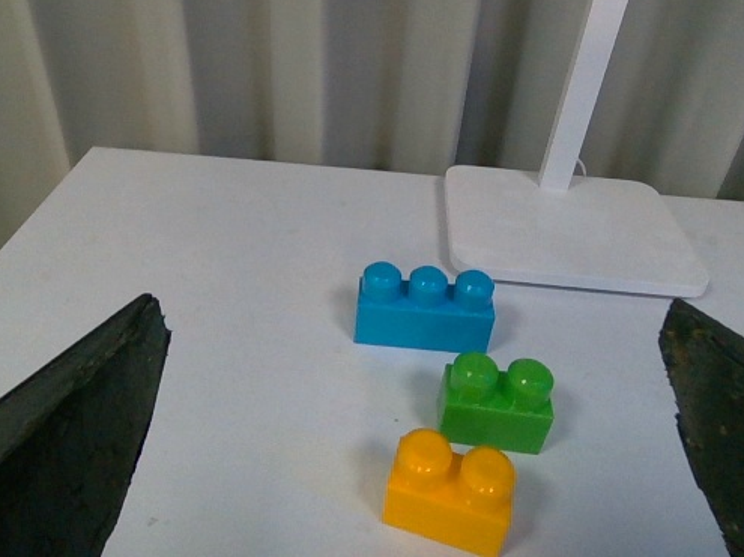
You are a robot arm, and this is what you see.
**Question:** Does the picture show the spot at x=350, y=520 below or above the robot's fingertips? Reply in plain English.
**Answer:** The spot at x=350, y=520 appears below the robot's fingertips in the picture.

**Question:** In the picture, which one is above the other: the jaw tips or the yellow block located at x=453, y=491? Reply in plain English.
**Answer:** The jaw tips appear above the yellow block located at x=453, y=491 in the picture.

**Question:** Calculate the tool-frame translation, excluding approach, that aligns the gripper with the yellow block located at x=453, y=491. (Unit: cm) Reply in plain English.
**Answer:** Aligning the claw with the yellow block located at x=453, y=491 in the end effector's frame takes 4.1 centimetres right and 20.7 centimetres down.

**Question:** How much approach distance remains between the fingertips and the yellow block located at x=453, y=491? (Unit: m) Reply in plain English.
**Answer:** Depth-wise, along the approach, the yellow block located at x=453, y=491 lies in front of the fingers by 0.108 metres.

